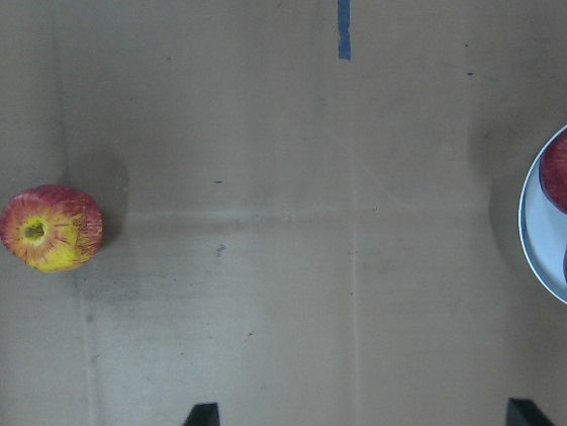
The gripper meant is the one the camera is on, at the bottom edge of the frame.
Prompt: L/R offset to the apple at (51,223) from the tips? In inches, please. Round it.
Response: Left: 9 inches.

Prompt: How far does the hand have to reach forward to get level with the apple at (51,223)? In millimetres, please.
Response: Around 204 millimetres.

